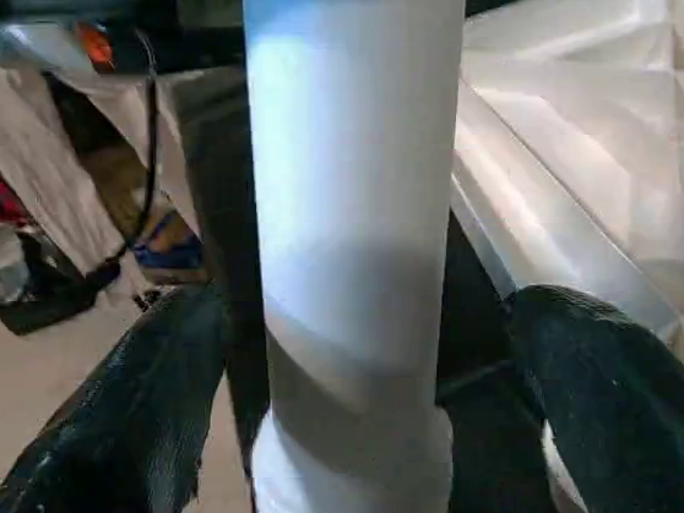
Seen from the camera, the spot at [232, 206] lies at a depth of 38.3 centimeters.
As the crow flies, the spot at [548, 496] to the spot at [209, 205] is 31.5 centimeters.
From the viewpoint of this photo, the spot at [223, 223] is 36.6 centimeters away.
